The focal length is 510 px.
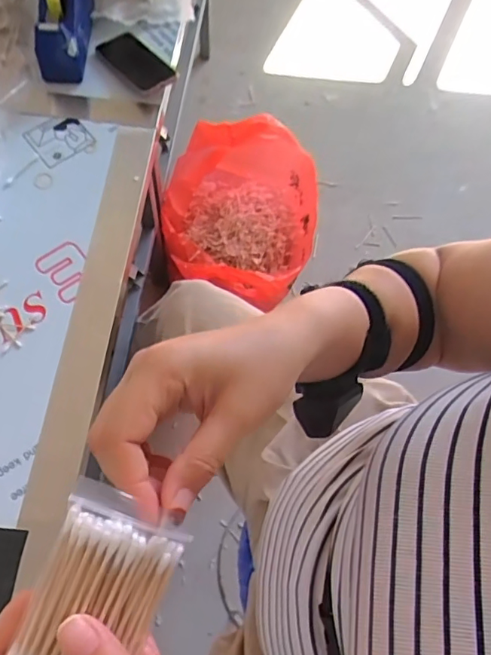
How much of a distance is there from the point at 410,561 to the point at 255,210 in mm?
996

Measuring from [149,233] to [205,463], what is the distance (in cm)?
90.8

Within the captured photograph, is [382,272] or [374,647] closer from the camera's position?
[374,647]

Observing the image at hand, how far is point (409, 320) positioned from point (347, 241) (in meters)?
1.062

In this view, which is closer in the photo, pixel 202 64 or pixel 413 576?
pixel 413 576

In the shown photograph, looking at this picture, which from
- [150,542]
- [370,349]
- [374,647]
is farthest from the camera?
[370,349]

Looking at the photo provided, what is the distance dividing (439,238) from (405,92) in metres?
0.583

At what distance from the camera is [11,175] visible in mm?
833

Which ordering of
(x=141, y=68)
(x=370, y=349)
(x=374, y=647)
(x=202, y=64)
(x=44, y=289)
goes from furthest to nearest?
(x=202, y=64), (x=141, y=68), (x=44, y=289), (x=370, y=349), (x=374, y=647)

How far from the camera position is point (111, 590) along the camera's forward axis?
0.704 ft

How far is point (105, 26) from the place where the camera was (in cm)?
102.1

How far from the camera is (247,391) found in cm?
25.8

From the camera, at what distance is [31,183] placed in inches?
32.97

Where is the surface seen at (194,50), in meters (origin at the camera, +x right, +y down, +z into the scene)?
(-0.156, -0.825, 1.604)

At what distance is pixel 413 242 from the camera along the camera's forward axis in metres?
1.534

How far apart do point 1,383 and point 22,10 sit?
75.3cm

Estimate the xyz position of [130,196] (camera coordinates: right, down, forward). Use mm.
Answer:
(-192, -216, 862)

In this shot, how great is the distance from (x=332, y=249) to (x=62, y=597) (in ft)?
4.100

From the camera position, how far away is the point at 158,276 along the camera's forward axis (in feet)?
4.072

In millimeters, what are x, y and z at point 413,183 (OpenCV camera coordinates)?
(483, -412, 1566)

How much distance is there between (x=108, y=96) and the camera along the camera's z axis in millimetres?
936

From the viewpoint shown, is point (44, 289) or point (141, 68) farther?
point (141, 68)

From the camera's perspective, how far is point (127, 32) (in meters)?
1.022
